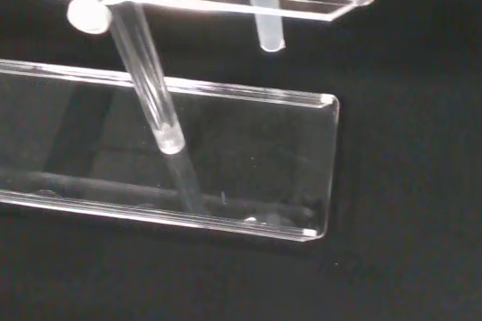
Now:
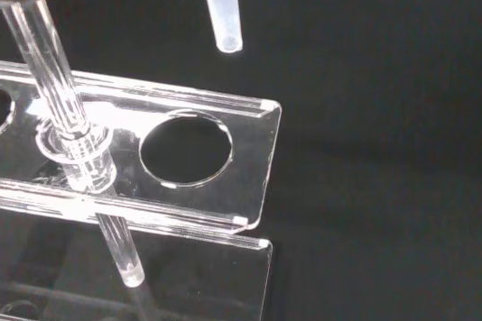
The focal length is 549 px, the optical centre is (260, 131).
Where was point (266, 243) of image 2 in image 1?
[331, 98]
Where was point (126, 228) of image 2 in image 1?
[160, 70]
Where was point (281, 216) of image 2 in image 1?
[345, 69]
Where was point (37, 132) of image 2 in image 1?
out of view
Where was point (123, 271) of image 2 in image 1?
[157, 132]
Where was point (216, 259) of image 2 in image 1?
[269, 120]
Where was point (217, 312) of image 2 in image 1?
[276, 180]
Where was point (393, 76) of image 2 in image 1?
out of view
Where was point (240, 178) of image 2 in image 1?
out of view
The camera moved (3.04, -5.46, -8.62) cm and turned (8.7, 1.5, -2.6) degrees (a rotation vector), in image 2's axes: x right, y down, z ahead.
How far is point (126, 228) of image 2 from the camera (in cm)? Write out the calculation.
Match in image 1: (160, 70)
Lens distortion: small
With the camera's turn undone = (160, 70) rotated by (-8.7, -1.5, 2.6) degrees = (147, 149)
Shift in y = 149 − 228 = -79 px
Pixels from centre = 149 − 131 = 18 px
Depth = (focal length × move down − pixels from centre × move ahead) ÷ shift = (549 × (-5.46) − 18 × (-8.62)) ÷ (-79) = (-2997.54 − (-155.16)) ÷ (-79) = -2842.38 ÷ (-79) = 36.0 cm
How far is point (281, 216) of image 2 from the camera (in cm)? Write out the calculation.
Match in image 1: (345, 69)
Lens distortion: small
With the camera's turn undone = (345, 69) rotated by (-8.7, -1.5, 2.6) degrees = (331, 156)
Shift in y = 156 − 216 = -60 px
Pixels from centre = 156 − 131 = 25 px
Depth = (focal length × move down − pixels from centre × move ahead) ÷ shift = (549 × (-5.46) − 25 × (-8.62)) ÷ (-60) = (-2997.54 − (-215.5)) ÷ (-60) = -2782.04 ÷ (-60) = 46.4 cm
